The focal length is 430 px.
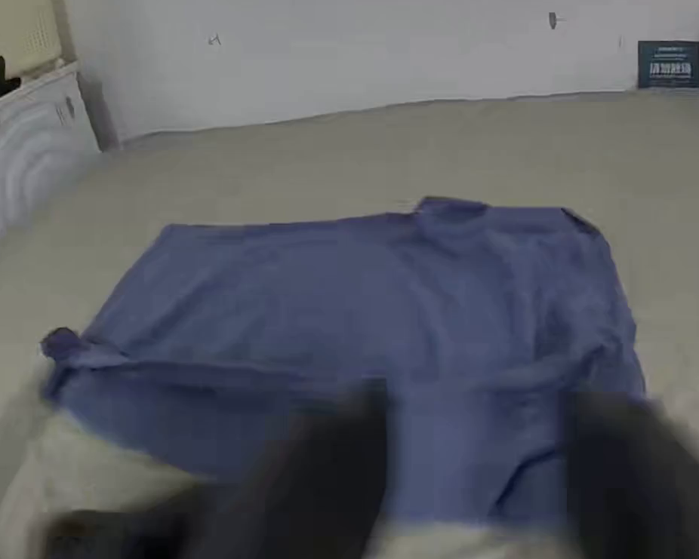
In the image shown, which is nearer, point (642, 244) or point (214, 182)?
point (642, 244)

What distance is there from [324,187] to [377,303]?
1.092 feet

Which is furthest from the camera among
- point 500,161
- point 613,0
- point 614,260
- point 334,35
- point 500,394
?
point 334,35

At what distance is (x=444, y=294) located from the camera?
40.6 cm

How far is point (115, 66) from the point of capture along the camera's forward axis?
1.342 m

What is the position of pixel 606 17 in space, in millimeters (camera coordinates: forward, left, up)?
(749, -583, 621)

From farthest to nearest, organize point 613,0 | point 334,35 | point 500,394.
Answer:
point 334,35
point 613,0
point 500,394

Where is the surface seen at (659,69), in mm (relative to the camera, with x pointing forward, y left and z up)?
(768, -748, 514)

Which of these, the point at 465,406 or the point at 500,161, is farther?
the point at 500,161

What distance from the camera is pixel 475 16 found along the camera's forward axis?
2.850 ft

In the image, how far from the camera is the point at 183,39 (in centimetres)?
118.3

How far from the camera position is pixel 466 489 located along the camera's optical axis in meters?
0.266

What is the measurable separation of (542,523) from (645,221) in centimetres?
36.6

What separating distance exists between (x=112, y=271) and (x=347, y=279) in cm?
42.3

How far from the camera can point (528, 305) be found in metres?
0.359

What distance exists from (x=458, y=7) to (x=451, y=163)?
51.5cm

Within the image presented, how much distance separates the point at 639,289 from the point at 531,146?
39.0 cm

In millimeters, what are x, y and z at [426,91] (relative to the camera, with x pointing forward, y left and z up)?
(1033, -184, 488)

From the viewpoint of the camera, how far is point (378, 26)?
3.175 ft

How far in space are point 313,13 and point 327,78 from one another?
0.599 ft

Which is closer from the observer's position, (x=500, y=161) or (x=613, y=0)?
(x=500, y=161)

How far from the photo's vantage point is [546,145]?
2.077 feet

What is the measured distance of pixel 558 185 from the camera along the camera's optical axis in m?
0.524
